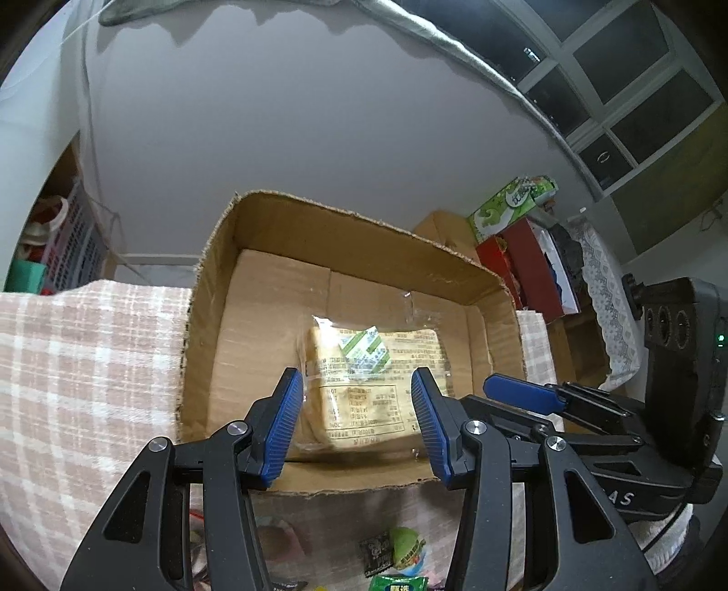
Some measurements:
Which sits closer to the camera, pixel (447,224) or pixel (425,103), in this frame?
pixel (425,103)
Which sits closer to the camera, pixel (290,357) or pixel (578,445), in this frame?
pixel (578,445)
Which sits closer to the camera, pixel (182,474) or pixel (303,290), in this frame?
pixel (182,474)
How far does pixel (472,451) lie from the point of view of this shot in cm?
7.0 cm
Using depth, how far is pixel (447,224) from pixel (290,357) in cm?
74.9 cm
